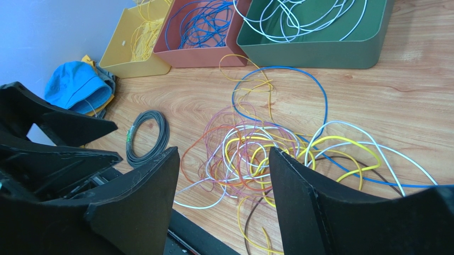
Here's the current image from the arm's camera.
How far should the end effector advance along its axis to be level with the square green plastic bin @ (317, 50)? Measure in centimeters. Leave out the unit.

16.8

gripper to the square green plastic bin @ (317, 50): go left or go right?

right

